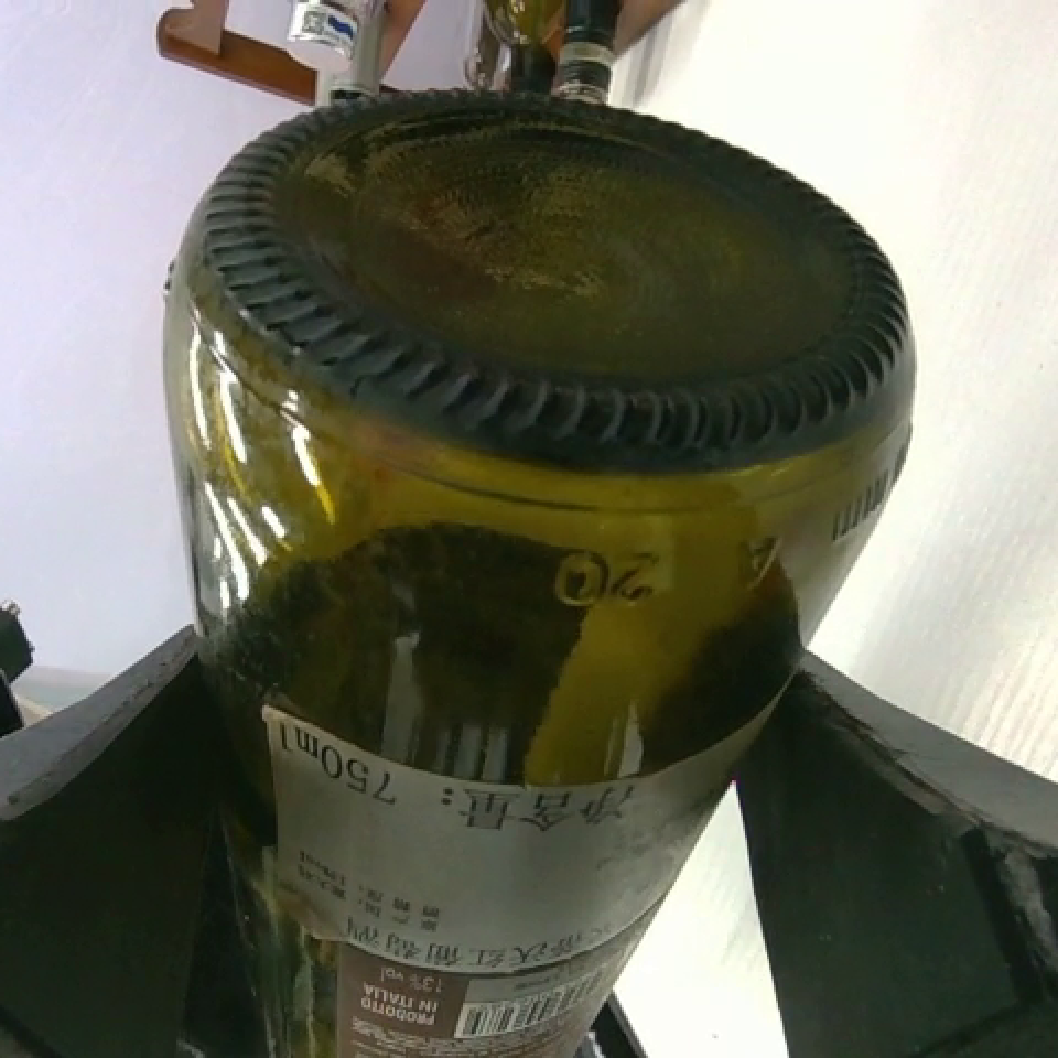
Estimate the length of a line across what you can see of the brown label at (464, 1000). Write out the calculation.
Actual span ≈ 3.8 cm
Endpoints: (338, 1013), (610, 986)
Apparent span = √((610 − 338)² + (1013 − 986)²) = 273 px
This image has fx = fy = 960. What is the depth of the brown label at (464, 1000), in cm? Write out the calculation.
Distance = focal length × actual span / apparent span = 960 × 3.8 / 273 = 13.4 cm
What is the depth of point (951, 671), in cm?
24.9
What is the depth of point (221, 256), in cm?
7.9
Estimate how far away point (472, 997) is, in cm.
11.9
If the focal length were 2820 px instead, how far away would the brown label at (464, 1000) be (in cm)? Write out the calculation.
Distance = focal length × actual span / apparent span = 2820 × 3.8 / 273 = 39.3 cm
